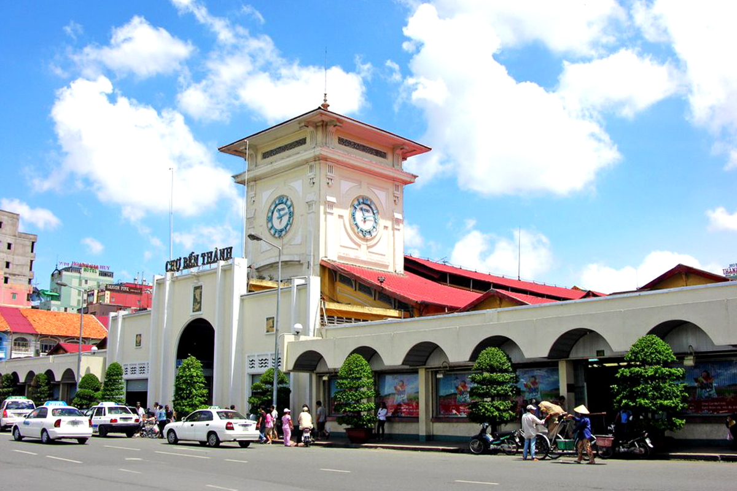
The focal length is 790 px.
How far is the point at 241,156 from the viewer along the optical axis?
51.1m

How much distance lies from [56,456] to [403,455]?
11044mm

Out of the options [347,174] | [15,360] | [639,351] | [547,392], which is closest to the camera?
[639,351]

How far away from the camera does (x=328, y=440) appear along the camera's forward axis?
34.7 m

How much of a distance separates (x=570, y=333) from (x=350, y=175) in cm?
2195

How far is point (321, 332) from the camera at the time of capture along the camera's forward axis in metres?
38.1

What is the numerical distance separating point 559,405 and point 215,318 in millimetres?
21906

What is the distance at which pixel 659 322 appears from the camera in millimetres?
24484

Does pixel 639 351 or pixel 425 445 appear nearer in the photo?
pixel 639 351

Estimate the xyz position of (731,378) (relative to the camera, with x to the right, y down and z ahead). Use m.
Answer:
(11.34, 4.18, 24.64)

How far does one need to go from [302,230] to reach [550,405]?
23291 millimetres

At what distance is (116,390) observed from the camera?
160ft

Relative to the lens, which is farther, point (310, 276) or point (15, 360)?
point (15, 360)

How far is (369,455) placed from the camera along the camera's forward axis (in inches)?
1040

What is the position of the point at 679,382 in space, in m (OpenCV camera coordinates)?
(9.97, 4.40, 25.27)

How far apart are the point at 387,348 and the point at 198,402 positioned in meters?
12.4

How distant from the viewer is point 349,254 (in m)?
45.9

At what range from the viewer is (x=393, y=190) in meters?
49.2

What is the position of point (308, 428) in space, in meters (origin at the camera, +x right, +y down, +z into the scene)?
(-2.47, 7.47, 32.12)

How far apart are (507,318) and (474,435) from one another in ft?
15.4

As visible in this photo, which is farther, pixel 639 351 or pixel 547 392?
pixel 547 392

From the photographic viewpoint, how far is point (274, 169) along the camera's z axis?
156 feet

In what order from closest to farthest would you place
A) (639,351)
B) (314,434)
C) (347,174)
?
(639,351)
(314,434)
(347,174)
